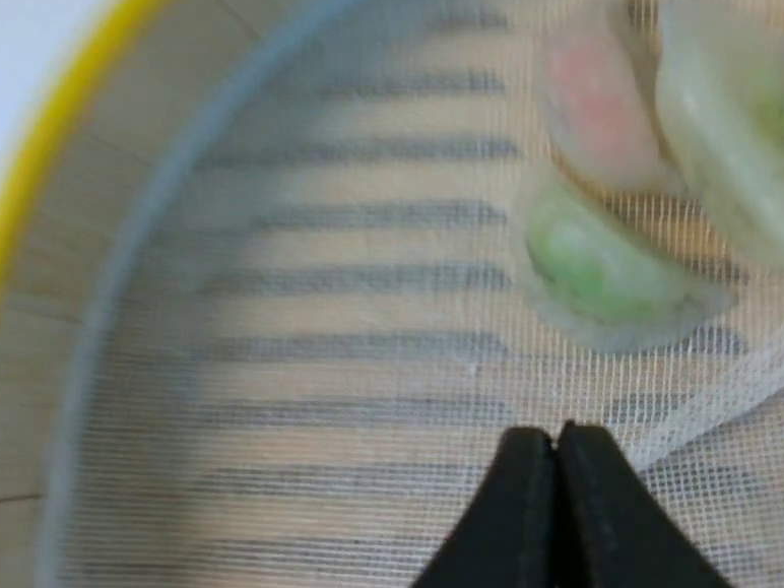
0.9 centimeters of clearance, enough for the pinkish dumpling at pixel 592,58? no
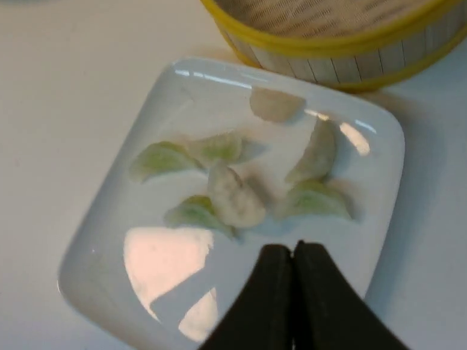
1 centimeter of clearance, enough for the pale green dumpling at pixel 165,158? no
